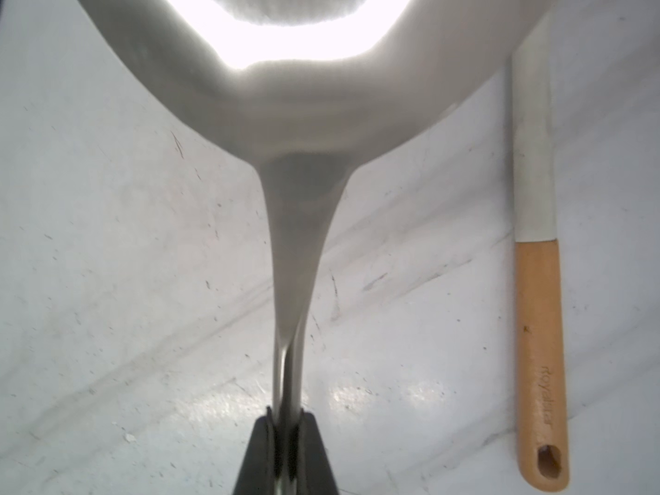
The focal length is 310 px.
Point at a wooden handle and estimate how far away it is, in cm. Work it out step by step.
Pixel: (543, 440)
Endpoints: (534, 242), (544, 490)
Size in the image = √((544 - 534)² + (490 - 242)²) = 248 px
Real size ≈ 11.9 cm
Depth = focal length × real size / size in the image = 310 × 11.9 / 248 = 14.9 cm
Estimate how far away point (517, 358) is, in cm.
16.2
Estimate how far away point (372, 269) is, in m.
0.182
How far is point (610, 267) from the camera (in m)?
0.158
